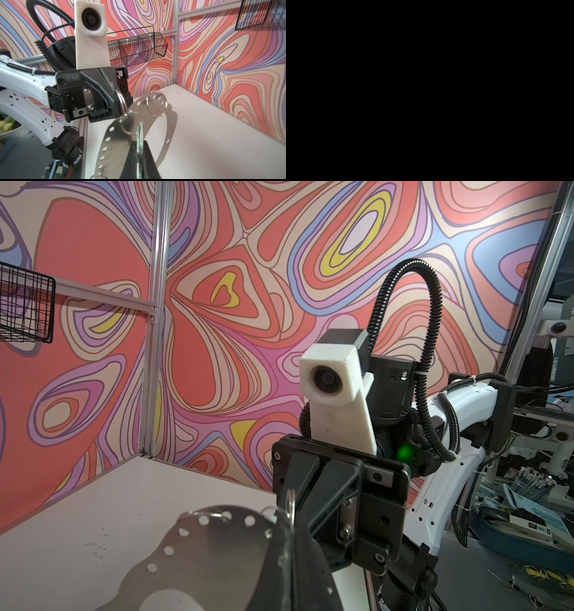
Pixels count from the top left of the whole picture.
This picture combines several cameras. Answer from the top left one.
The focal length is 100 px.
What's the camera's distance to point (214, 148) in cm? Answer in JSON.
Answer: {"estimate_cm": 38.8}
Does point (85, 50) appear deeper in the image than point (132, 55)? Answer in JSON.
Answer: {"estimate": false}
In this photo, does point (172, 20) lie less than 50 centimeters from the point the shot was taken from? Answer in JSON.
Answer: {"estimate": false}
In the actual world, point (234, 9) is how far from point (214, 148) in cm? Answer in JSON.
Answer: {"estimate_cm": 54.8}
From where this photo was taken, how far away is point (148, 157) in cm? Answer in JSON.
Answer: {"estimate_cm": 7.1}
Which of these two is further from the camera: point (234, 9), point (201, 79)? Answer in JSON.
Answer: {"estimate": "point (201, 79)"}
